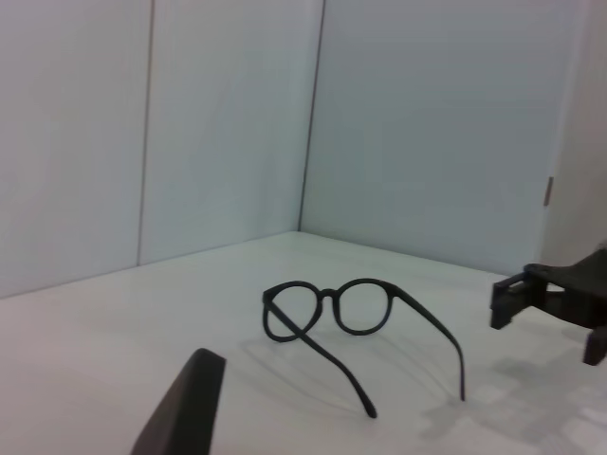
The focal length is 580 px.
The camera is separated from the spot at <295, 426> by 0.388 m.
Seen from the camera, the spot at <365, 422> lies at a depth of 0.404 m.
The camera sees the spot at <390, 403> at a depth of 0.436 m.
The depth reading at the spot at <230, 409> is 0.400 m.
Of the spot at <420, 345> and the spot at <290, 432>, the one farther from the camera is the spot at <420, 345>.
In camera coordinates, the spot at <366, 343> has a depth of 0.549 m.
